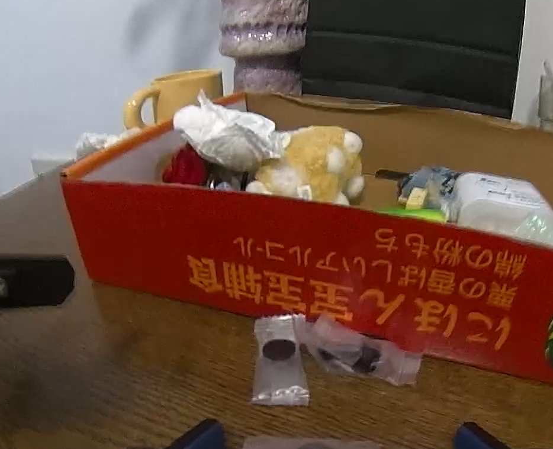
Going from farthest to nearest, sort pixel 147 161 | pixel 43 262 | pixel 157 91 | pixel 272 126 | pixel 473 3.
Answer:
1. pixel 157 91
2. pixel 473 3
3. pixel 147 161
4. pixel 272 126
5. pixel 43 262

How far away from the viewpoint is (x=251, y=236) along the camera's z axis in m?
0.197

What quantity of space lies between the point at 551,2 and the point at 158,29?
680 mm

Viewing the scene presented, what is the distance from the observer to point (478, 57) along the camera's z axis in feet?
1.412

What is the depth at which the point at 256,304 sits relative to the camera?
0.712ft

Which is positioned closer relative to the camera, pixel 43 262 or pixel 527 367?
pixel 43 262

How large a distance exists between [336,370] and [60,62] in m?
1.119

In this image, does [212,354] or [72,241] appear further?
[72,241]

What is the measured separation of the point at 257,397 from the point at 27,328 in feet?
0.513

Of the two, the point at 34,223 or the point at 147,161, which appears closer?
the point at 147,161

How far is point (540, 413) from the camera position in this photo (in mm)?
153

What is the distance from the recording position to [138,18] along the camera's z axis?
81.3cm

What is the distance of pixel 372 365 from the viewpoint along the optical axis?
0.587 feet

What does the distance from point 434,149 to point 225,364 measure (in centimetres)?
26.9

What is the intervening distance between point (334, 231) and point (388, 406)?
0.251 feet

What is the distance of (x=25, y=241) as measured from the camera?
33.9 cm

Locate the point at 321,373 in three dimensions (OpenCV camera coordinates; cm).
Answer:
(2.0, 6.6, 18.7)

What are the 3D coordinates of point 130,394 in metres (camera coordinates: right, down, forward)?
(-0.069, 0.074, 0.183)

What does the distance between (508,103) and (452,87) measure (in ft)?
0.218

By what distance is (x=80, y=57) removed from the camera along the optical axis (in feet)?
3.098

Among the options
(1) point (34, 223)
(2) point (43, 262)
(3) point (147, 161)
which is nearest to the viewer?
(2) point (43, 262)

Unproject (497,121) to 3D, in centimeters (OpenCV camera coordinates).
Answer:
(17.9, -9.5, 33.3)

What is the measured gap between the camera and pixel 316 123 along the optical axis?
405 millimetres
